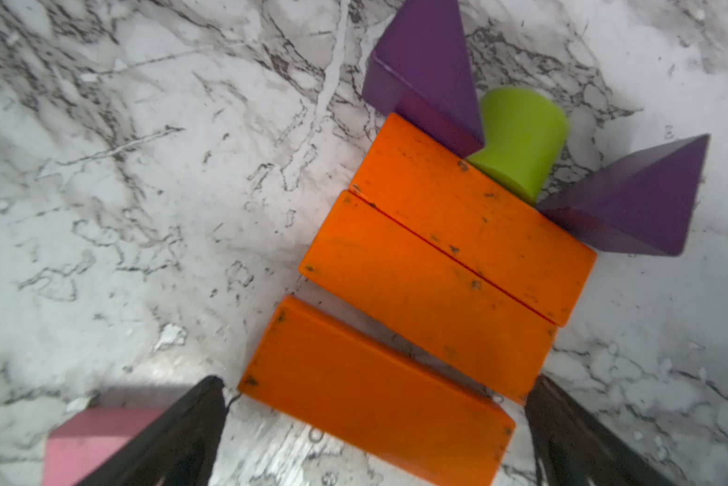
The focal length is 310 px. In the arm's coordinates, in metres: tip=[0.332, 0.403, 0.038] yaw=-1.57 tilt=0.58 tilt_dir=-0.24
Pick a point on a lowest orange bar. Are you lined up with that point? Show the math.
Lowest orange bar: pixel (373, 399)
Where the gripper would land: (380, 395)
Error right in the picture ≈ -0.002 m
Error up in the picture ≈ -0.001 m
Picture right, in the arm's axes = (cos(yaw), sin(yaw)) = (cos(-1.57), sin(-1.57)) = (0.001, -1.000)
Picture up, in the arm's axes = (-sin(yaw), cos(yaw)) = (1.000, 0.001)
Move = error right × picture right + error up × picture up = -0.002 × (0.001, -1.000) + (-0.001) × (1.000, 0.001) = (-0.001, 0.002) m
Goal = tip + move = (0.332, 0.403) + (-0.001, 0.002) = (0.331, 0.405) m
Length of the move = √((-0.001)² + 0.002²) = 0.002 m
Lined up (within 0.02 m)? 0.002 < 0.02, so yes
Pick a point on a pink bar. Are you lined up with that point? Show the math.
Pink bar: pixel (87, 448)
Where the gripper would land: (380, 395)
Error right in the picture ≈ -0.084 m
Error up in the picture ≈ -0.009 m
Picture right, in the arm's axes = (cos(yaw), sin(yaw)) = (cos(-1.57), sin(-1.57)) = (0.001, -1.000)
Picture up, in the arm's axes = (-sin(yaw), cos(yaw)) = (1.000, 0.001)
Move = error right × picture right + error up × picture up = -0.084 × (0.001, -1.000) + (-0.009) × (1.000, 0.001) = (-0.009, 0.084) m
Goal = tip + move = (0.332, 0.403) + (-0.009, 0.084) = (0.323, 0.487) m
Length of the move = √((-0.009)² + 0.084²) = 0.084 m
Lined up (within 0.02 m)? 0.084 ≥ 0.02, so no
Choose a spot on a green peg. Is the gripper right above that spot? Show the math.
Green peg: pixel (519, 143)
Where the gripper would land: (380, 395)
Error right in the picture ≈ 0.047 m
Error up in the picture ≈ 0.078 m
Picture right, in the arm's axes = (cos(yaw), sin(yaw)) = (cos(-1.57), sin(-1.57)) = (0.001, -1.000)
Picture up, in the arm's axes = (-sin(yaw), cos(yaw)) = (1.000, 0.001)
Move = error right × picture right + error up × picture up = 0.047 × (0.001, -1.000) + 0.078 × (1.000, 0.001) = (0.078, -0.047) m
Goal = tip + move = (0.332, 0.403) + (0.078, -0.047) = (0.410, 0.356) m
Length of the move = √(0.078² + (-0.047)²) = 0.091 m
Lined up (within 0.02 m)? 0.091 ≥ 0.02, so no
